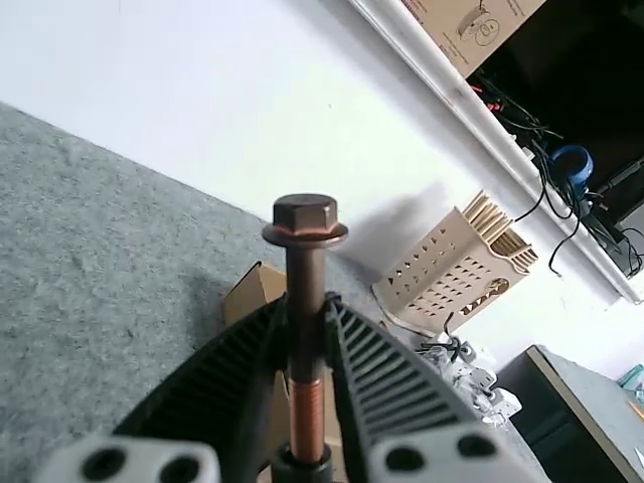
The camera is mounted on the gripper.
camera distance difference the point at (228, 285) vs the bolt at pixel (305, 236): 0.288 meters
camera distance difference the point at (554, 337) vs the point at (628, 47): 0.430 meters
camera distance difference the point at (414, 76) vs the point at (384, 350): 0.409 meters
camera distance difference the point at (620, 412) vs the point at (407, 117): 0.816 meters
